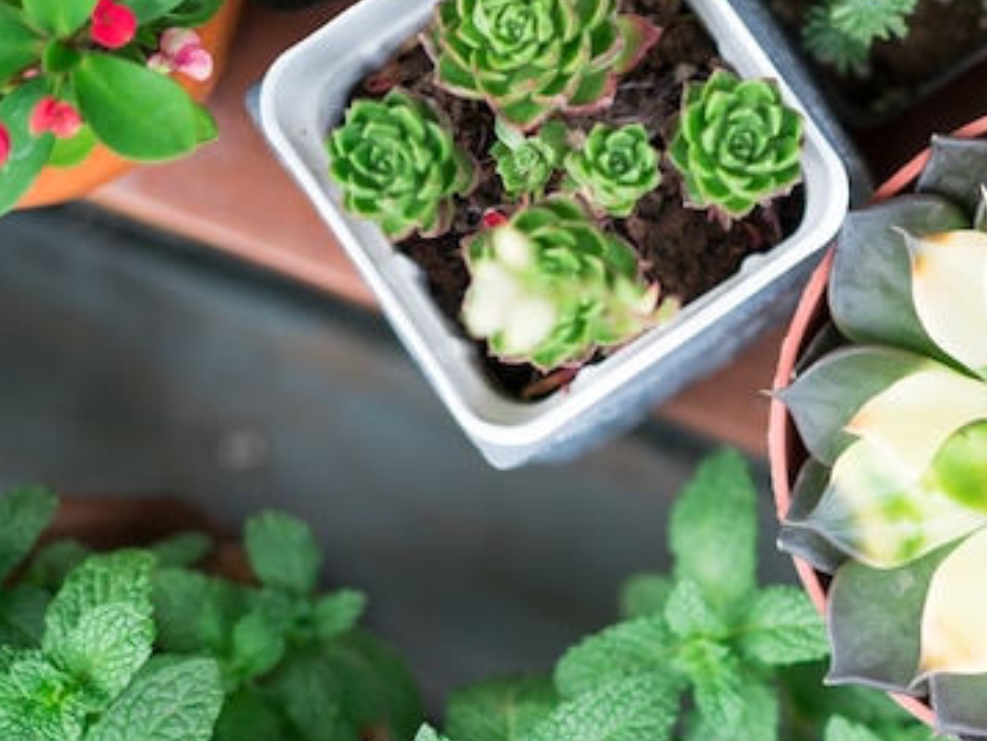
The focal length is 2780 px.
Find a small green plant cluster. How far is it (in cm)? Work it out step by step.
Position in the image: (554, 150)
Edge pixels: (355, 100), (781, 194)
Span in the image = √((781 - 355)² + (194 - 100)²) = 436 px
Physical span ≈ 6.8 cm
Distance = focal length × physical span / span in the image = 2780 × 6.8 / 436 = 43.4 cm
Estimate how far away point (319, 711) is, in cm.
51.5
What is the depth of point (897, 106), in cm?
52.3
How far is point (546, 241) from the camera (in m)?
0.422
